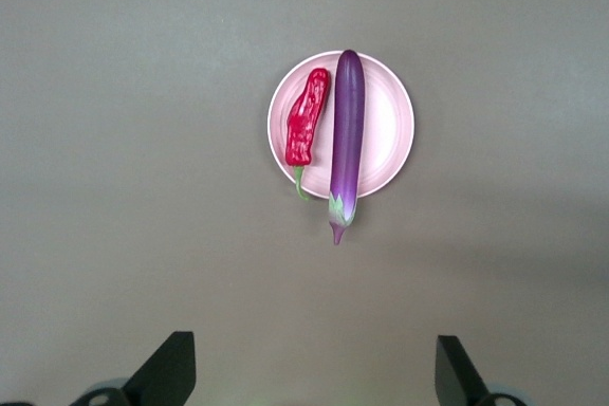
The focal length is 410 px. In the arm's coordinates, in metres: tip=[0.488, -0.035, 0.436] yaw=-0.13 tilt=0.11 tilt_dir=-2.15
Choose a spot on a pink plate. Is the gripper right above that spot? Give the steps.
Pink plate: at (388, 110)
Going straight down, the gripper lands at: (347, 198)
Gap right in the image ≈ 0.057 m
Gap up in the image ≈ 0.113 m
Image right, in the arm's axes = (cos(yaw), sin(yaw)) = (cos(-0.13), sin(-0.13)) = (0.992, -0.130)
Image up, in the arm's axes = (-sin(yaw), cos(yaw)) = (0.130, 0.992)
Move = gap right × image right + gap up × image up = 0.057 × (0.992, -0.130) + 0.113 × (0.130, 0.992) = (0.071, 0.105) m
Target = tip + move = (0.488, -0.035) + (0.071, 0.105) = (0.559, 0.070) m
Distance to move = √(0.071² + 0.105²) = 0.127 m
Lined up (within 0.02 m)? 0.127 ≥ 0.02, so no
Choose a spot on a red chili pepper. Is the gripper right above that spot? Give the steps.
Red chili pepper: at (307, 110)
Going straight down, the gripper lands at: (347, 198)
Gap right in the image ≈ -0.052 m
Gap up in the image ≈ 0.114 m
Image right, in the arm's axes = (cos(yaw), sin(yaw)) = (cos(-0.13), sin(-0.13)) = (0.992, -0.130)
Image up, in the arm's axes = (-sin(yaw), cos(yaw)) = (0.130, 0.992)
Move = gap right × image right + gap up × image up = -0.052 × (0.992, -0.130) + 0.114 × (0.130, 0.992) = (-0.037, 0.120) m
Target = tip + move = (0.488, -0.035) + (-0.037, 0.120) = (0.451, 0.085) m
Distance to move = √((-0.037)² + 0.120²) = 0.126 m
Lined up (within 0.02 m)? 0.126 ≥ 0.02, so no
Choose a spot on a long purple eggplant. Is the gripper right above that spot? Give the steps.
Long purple eggplant: at (349, 109)
Going straight down, the gripper lands at: (347, 198)
Gap right in the image ≈ 0.004 m
Gap up in the image ≈ 0.114 m
Image right, in the arm's axes = (cos(yaw), sin(yaw)) = (cos(-0.13), sin(-0.13)) = (0.992, -0.130)
Image up, in the arm's axes = (-sin(yaw), cos(yaw)) = (0.130, 0.992)
Move = gap right × image right + gap up × image up = 0.004 × (0.992, -0.130) + 0.114 × (0.130, 0.992) = (0.019, 0.113) m
Target = tip + move = (0.488, -0.035) + (0.019, 0.113) = (0.507, 0.078) m
Distance to move = √(0.019² + 0.113²) = 0.115 m
Lined up (within 0.02 m)? 0.115 ≥ 0.02, so no
